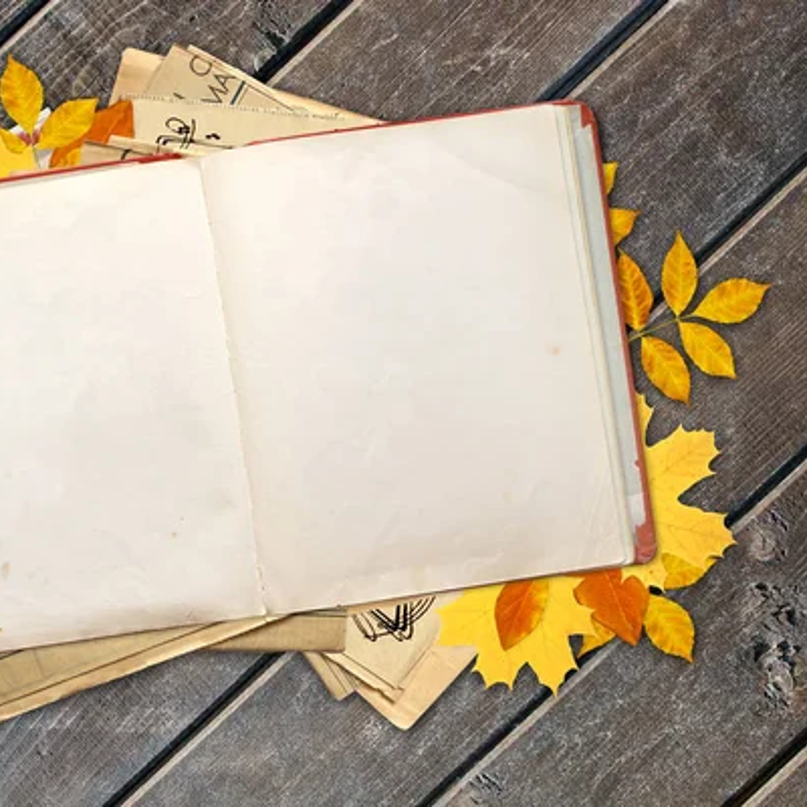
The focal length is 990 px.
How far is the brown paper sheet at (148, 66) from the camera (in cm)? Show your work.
Edges: (111, 95), (380, 121)
True size ≈ 17.0 cm
Size in pixels = √((380 − 111)² + (121 − 95)²) = 270 px
Distance = focal length × true size ÷ size in pixels = 990 × 17.0 ÷ 270 = 62.3 cm
